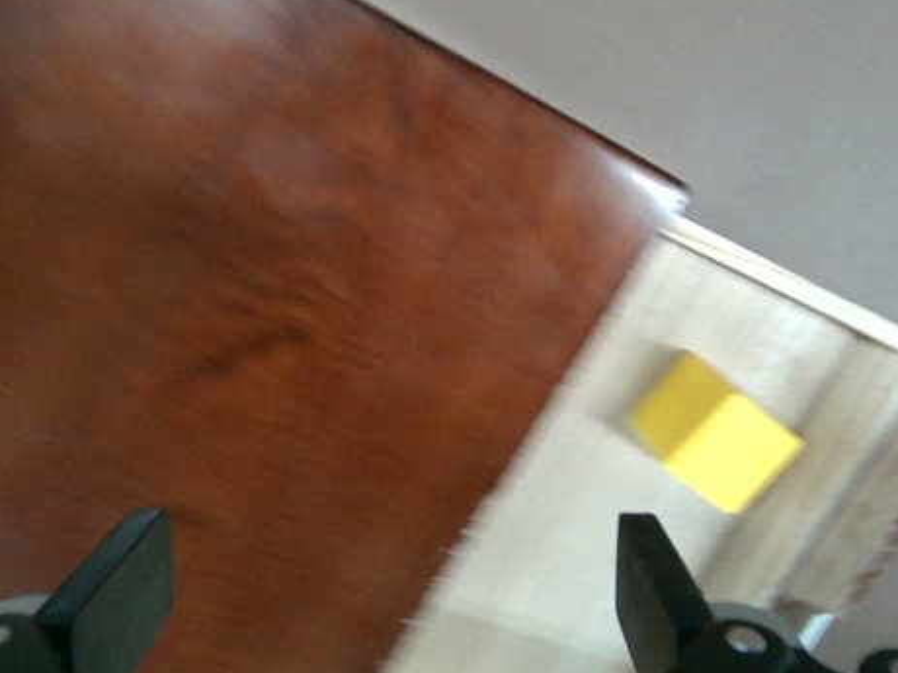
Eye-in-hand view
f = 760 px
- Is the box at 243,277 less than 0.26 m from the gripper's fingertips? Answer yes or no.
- Yes
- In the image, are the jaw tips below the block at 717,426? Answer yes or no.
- Yes.
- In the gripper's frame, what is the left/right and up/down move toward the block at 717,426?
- You'd move 0.139 m to the right and 0.029 m down.
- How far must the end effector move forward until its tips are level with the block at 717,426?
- 0.187 m ahead.
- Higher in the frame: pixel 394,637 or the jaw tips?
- The jaw tips are higher in the frame.
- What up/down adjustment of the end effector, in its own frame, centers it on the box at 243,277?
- For the arm to point straight at the box at 243,277, its up/down shift in the tool frame is 0.048 m up.
